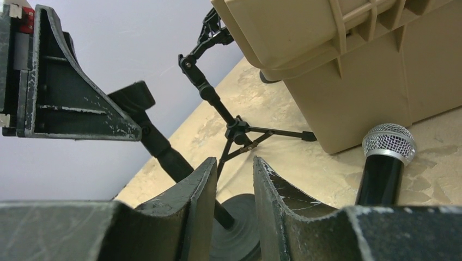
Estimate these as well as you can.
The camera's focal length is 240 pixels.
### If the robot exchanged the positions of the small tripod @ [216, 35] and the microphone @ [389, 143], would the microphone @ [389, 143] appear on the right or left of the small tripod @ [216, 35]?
left

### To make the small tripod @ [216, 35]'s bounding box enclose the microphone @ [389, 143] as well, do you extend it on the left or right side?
right

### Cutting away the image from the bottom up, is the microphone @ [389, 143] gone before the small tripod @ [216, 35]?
yes

